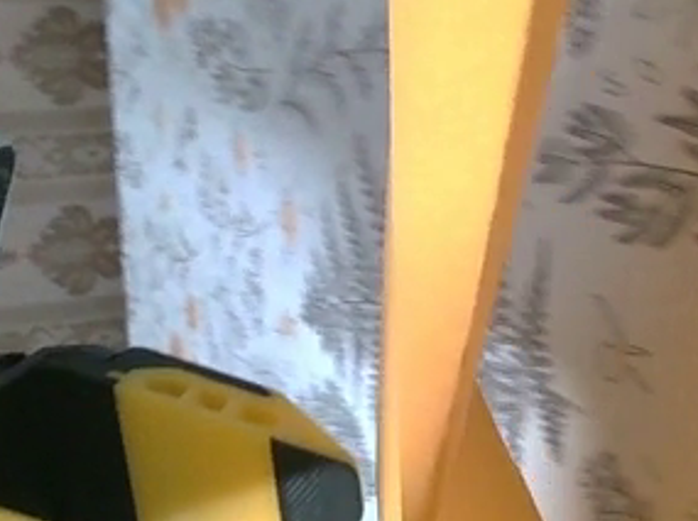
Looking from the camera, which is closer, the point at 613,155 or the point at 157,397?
the point at 613,155

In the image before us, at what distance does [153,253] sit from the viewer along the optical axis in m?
0.572

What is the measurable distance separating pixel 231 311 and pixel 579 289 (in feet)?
0.857

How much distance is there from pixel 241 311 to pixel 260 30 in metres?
0.128

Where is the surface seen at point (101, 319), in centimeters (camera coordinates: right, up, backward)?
(-18.6, -4.4, -73.6)

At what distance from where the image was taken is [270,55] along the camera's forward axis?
0.348m

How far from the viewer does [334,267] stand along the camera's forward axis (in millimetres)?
317

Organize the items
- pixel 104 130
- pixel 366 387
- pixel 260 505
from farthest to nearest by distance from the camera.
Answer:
pixel 104 130, pixel 366 387, pixel 260 505

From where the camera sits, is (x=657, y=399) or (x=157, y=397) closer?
(x=657, y=399)

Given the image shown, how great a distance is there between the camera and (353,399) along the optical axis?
0.315 meters

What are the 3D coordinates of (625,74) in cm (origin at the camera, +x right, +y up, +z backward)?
(5.1, 3.5, -17.4)

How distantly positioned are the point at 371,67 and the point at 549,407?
0.374ft

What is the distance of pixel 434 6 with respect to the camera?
6.0cm

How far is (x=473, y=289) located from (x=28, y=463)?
0.189m

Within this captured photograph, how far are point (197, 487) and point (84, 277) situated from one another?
1.710 ft

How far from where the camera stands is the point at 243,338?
42.5 cm

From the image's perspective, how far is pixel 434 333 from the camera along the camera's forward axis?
0.067m

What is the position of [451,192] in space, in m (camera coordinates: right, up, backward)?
(0.007, 0.005, -0.064)

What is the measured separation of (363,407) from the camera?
1.015ft

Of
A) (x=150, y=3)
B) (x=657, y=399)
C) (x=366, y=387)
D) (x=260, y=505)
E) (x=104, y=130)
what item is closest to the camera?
(x=657, y=399)

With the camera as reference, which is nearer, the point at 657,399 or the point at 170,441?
the point at 657,399

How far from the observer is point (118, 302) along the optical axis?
73.8cm

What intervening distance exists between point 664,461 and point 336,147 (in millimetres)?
158
